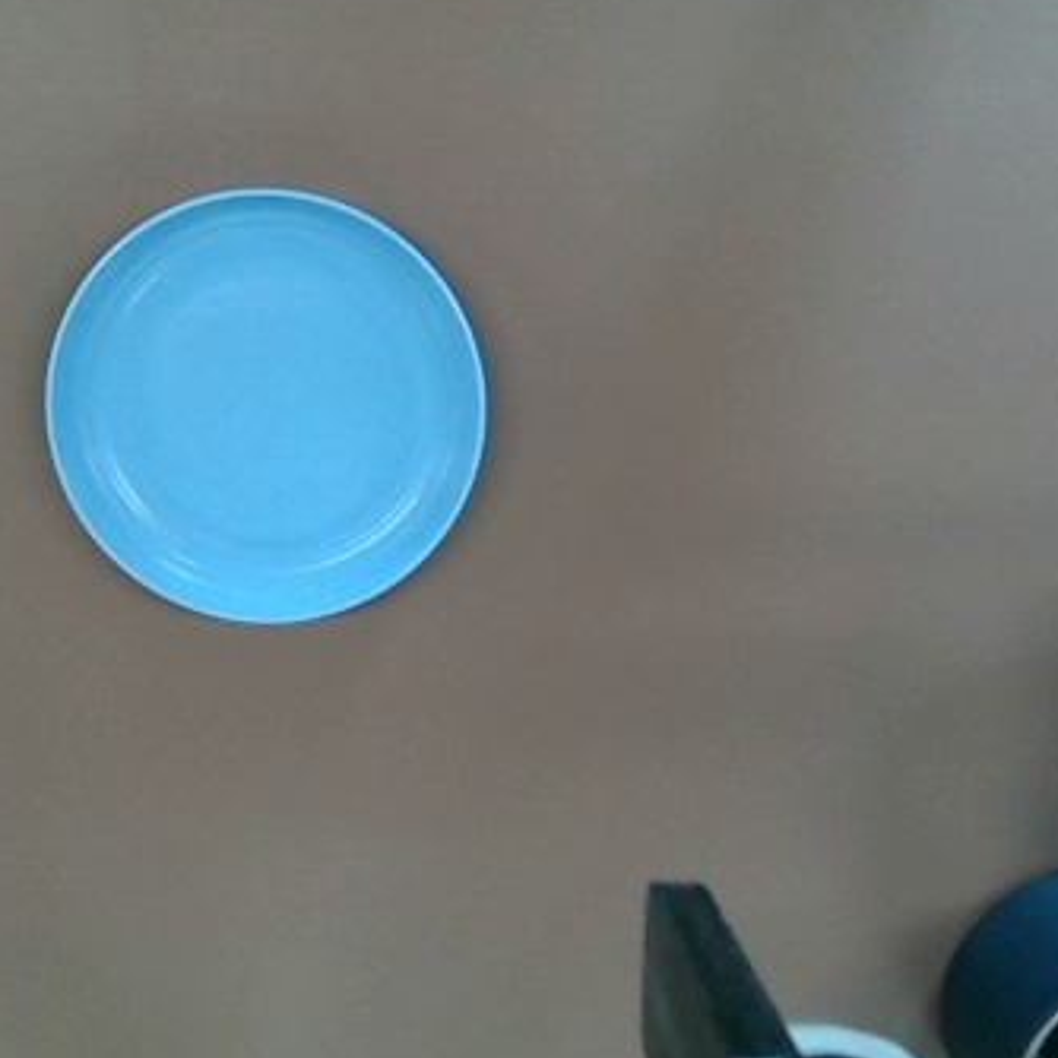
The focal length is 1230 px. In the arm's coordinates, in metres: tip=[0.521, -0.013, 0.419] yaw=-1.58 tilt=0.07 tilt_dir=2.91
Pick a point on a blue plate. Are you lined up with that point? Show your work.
Blue plate: at (267, 365)
Spot straight below the gripper: (358, 433)
Gap right in the image ≈ -0.041 m
Gap up in the image ≈ 0.033 m
Image right, in the arm's axes = (cos(yaw), sin(yaw)) = (cos(-1.58), sin(-1.58)) = (-0.009, -1.000)
Image up, in the arm's axes = (-sin(yaw), cos(yaw)) = (1.000, -0.009)
Move = gap right × image right + gap up × image up = -0.041 × (-0.009, -1.000) + 0.033 × (1.000, -0.009) = (0.033, 0.041) m
Target = tip + move = (0.521, -0.013) + (0.033, 0.041) = (0.554, 0.028) m
Distance to move = √(0.033² + 0.041²) = 0.053 m
Lined up (within 0.02 m)? 0.053 ≥ 0.02, so no
